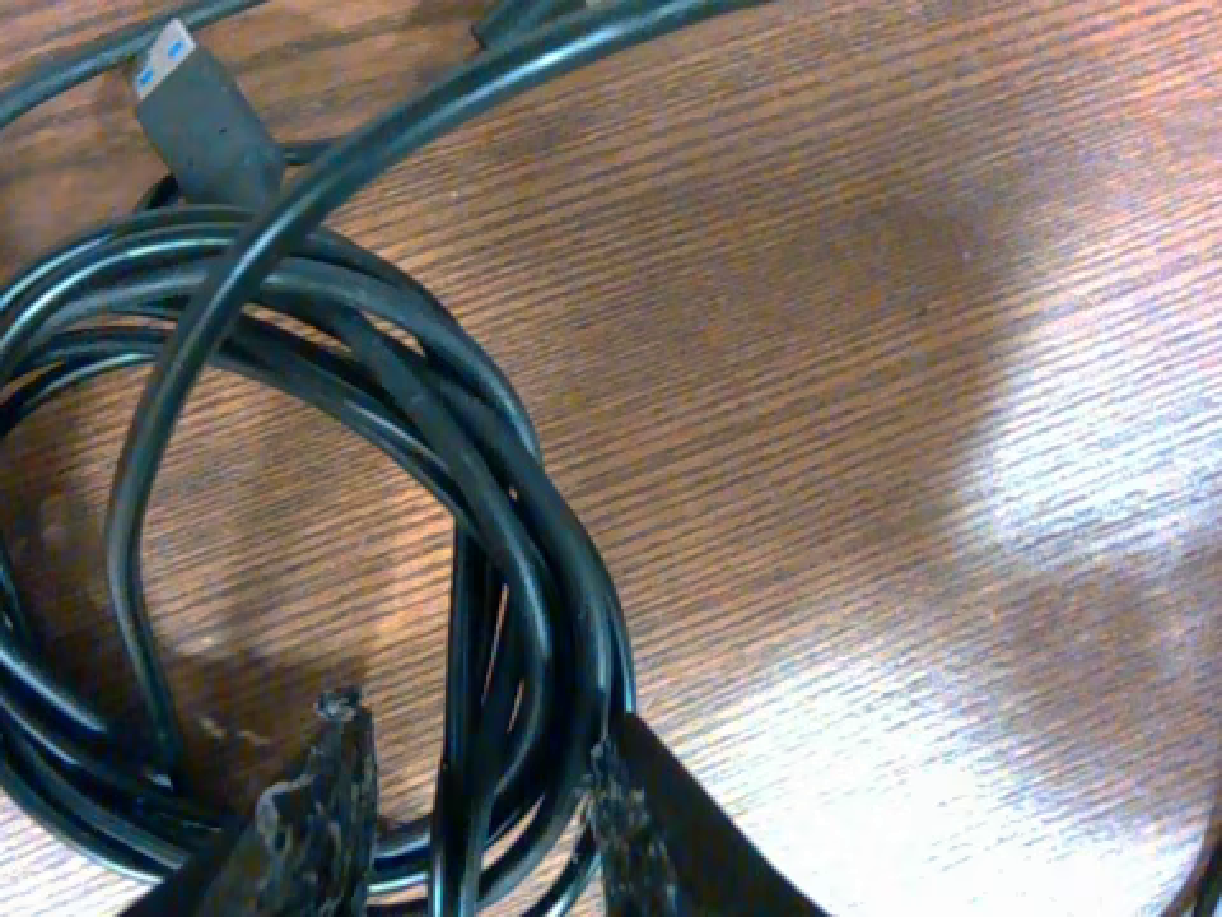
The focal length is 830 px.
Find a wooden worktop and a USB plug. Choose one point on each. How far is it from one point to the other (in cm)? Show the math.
Wooden worktop: pixel (963, 255), depth ~ 14.8 cm
USB plug: pixel (199, 115), depth ~ 11.6 cm
Offset across the image ~ 12.6 cm
Depth offset = 14.8 - 11.6 = 3.2 cm
Total distance = sqrt(offset across the image**2 + depth offset**2) = sqrt(12.6**2 + 3.2**2) = 13.0 cm
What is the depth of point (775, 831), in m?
0.144
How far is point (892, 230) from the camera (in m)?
0.146
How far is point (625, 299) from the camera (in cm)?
14.0
